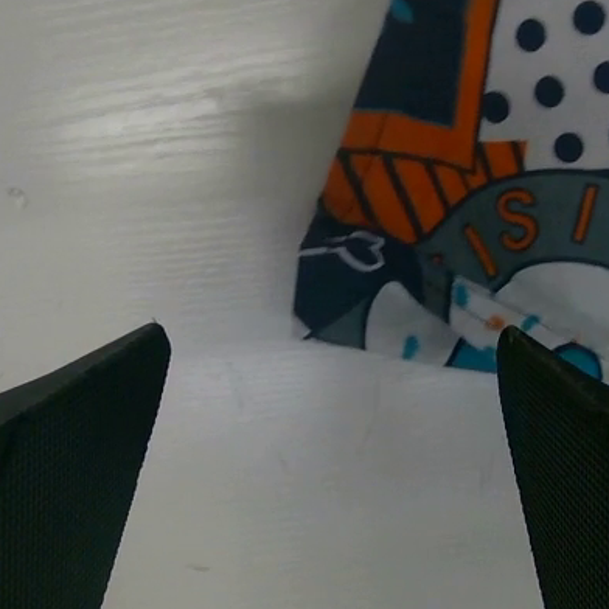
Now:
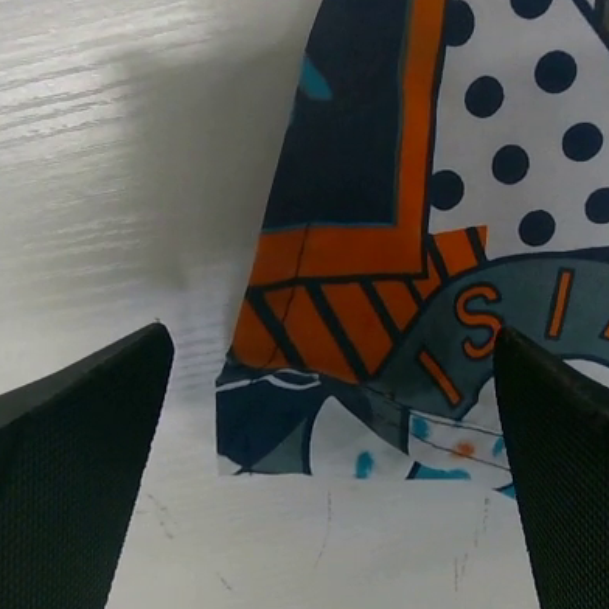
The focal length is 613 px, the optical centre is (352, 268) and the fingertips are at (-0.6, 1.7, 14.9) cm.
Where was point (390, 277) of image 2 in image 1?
[447, 165]
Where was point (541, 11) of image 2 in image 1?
out of view
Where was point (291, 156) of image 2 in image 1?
[380, 58]
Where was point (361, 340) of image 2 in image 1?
[420, 206]
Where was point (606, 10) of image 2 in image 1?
out of view
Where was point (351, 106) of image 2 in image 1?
[427, 29]
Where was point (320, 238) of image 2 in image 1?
[396, 123]
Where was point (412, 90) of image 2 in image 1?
[474, 24]
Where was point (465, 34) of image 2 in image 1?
out of view
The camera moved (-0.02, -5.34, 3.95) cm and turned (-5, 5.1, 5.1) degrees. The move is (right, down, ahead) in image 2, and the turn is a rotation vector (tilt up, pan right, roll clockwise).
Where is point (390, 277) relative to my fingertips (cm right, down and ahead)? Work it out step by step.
Match in image 1: (447, 165)
Lens distortion: small
Without the rotation = (447, 165) rotated by (5, -5.1, -5.1) degrees = (381, 105)
Disparity in y = 105 - 277 = -172 px
Pixels from centre = 105 - 268 = -163 px
Depth = (focal length × move down - pixels from centre × move ahead) / disparity = (613 × (-5.34) - (-163) × 3.95) / (-172) = (-3273.42 - (-643.85)) / (-172) = -2629.57 / (-172) = 15.3 cm
Right of the camera = (x - centre x) × depth / focal length = (390 - 352) × 15.3 / 613 = 0.9 cm
Down from the camera = (y - centre y) × depth / focal length = (277 - 268) × 15.3 / 613 = 0.2 cm
Offset = (right, down, depth) - fingertips = (0.9, 0.2, 15.3) - (-0.6, 1.7, 14.9) = (1.5, -1.5, 0.4) cm
If I closed now, would that point be between the fingertips? maybe
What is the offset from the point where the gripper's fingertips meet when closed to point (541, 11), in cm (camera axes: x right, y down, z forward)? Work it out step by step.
Match in image 1: out of view, so can't triangulate
Depth ≈ 13.9 cm
Right of the camera = (x - centre x) × depth / focal length = (541 - 352) × 13.9 / 613 = 4.3 cm
Down from the camera = (y - centre y) × depth / focal length = (11 - 268) × 13.9 / 613 = -5.8 cm
Offset = (right, down, depth) - fingertips = (4.3, -5.8, 13.9) - (-0.6, 1.7, 14.9) = (4.9, -7.5, -1.0) cm
If I closed now, would that point be between the fingertips? no
